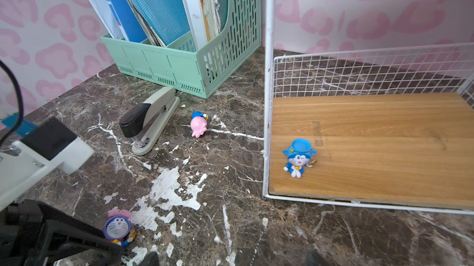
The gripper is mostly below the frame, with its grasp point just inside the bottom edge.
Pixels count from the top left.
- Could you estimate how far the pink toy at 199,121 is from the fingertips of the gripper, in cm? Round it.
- It measures 25 centimeters.
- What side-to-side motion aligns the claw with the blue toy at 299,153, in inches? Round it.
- My estimate is 3 inches to the right.
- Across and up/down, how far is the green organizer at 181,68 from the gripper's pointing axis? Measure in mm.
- It's 105 millimeters to the left and 74 millimeters up in the gripper's frame.
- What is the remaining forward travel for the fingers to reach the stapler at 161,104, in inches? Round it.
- It's 12 inches.
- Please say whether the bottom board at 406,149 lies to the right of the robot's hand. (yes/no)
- Yes.
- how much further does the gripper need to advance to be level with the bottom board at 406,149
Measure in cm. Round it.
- 16 centimeters ahead.
